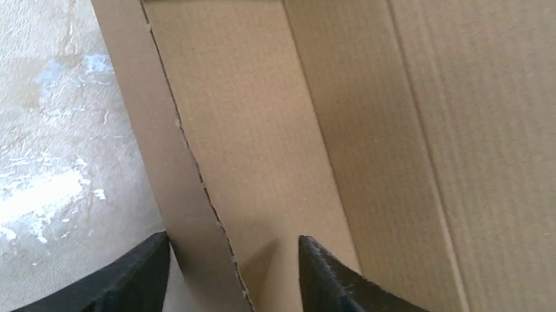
[request] how much to nudge the hand left or right for the box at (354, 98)
No need to be exact.
[reply] Right by 52 mm
[request] how far forward must the claw go to be level with the box
No need to be exact.
[reply] Around 55 mm
